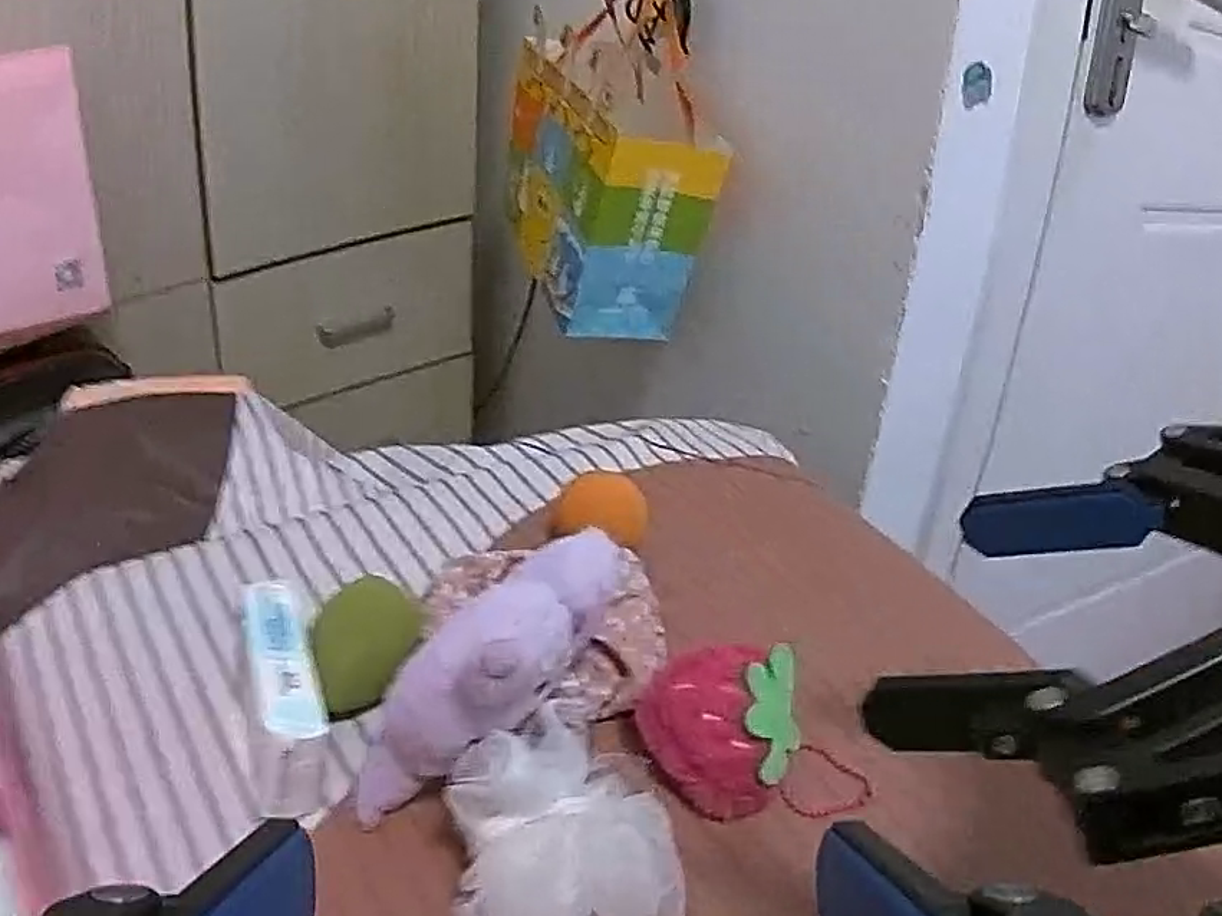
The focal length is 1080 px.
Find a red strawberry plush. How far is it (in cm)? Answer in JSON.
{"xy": [712, 731], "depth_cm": 35.7}
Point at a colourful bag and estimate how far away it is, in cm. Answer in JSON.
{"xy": [619, 221], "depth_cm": 85.6}
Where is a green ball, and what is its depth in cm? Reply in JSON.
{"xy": [361, 645], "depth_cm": 38.5}
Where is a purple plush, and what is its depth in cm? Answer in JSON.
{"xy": [490, 666], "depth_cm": 30.8}
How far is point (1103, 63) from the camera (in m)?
0.70
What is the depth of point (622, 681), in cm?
39.4
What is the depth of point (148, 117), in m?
0.95
